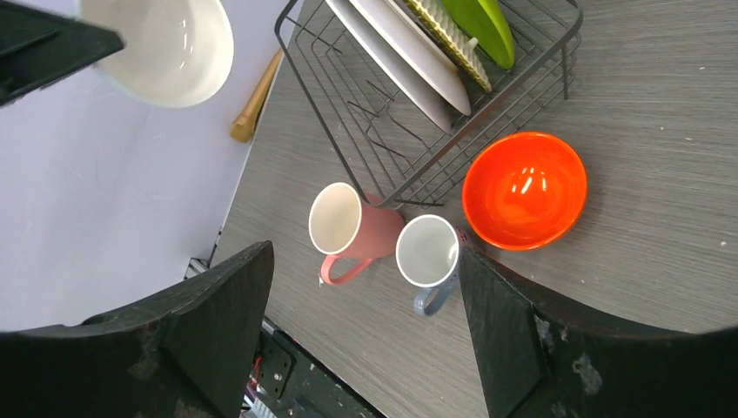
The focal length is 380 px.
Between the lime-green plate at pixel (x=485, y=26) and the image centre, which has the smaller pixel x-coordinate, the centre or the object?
The centre
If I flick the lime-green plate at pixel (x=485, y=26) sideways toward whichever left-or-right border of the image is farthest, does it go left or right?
Left
